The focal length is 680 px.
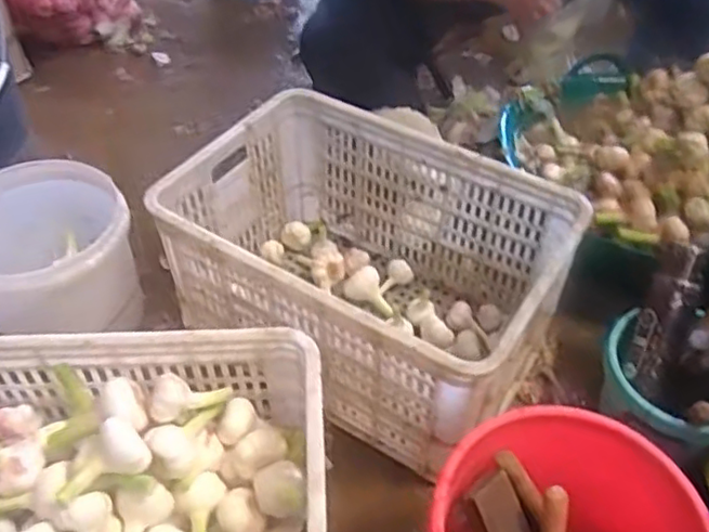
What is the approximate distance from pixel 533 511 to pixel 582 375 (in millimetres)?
403

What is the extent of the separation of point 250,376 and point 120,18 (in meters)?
1.385

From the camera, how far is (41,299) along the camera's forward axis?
94.7 cm

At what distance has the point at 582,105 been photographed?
1.437m

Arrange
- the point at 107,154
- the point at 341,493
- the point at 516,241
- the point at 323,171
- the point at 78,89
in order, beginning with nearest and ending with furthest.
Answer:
1. the point at 341,493
2. the point at 516,241
3. the point at 323,171
4. the point at 107,154
5. the point at 78,89

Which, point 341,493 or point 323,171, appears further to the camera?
point 323,171

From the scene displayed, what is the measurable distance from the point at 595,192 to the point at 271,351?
0.661 meters

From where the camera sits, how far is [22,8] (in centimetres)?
159.5

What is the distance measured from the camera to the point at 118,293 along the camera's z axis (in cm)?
101.2

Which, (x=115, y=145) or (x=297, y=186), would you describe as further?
(x=115, y=145)

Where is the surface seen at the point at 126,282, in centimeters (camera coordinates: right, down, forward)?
(-34.0, 2.4, 102.3)

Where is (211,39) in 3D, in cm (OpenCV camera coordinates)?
(-37.8, -60.0, 181.7)

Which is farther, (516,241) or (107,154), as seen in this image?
(107,154)

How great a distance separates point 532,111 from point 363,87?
0.381 m

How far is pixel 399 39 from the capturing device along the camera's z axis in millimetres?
1378

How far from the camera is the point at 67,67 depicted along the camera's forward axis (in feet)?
5.646

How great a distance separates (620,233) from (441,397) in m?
0.442

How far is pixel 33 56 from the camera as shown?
1687mm

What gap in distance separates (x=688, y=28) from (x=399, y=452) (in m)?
1.037

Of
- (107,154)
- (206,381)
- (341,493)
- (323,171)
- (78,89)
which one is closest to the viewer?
(206,381)

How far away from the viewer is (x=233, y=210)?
112.1 centimetres

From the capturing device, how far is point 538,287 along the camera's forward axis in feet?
2.710

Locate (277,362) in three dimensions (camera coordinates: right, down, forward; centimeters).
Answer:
(-8.9, 11.2, 79.2)
